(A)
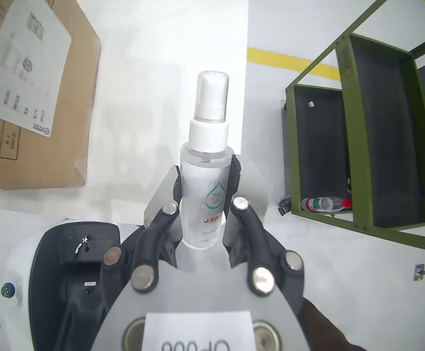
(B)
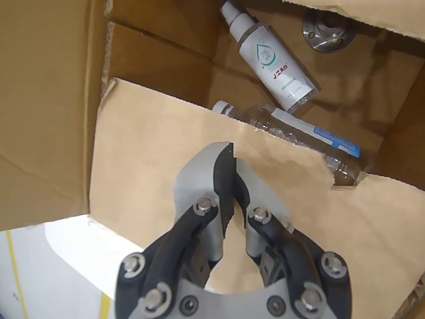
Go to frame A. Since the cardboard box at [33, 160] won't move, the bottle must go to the left in the image to meet it.
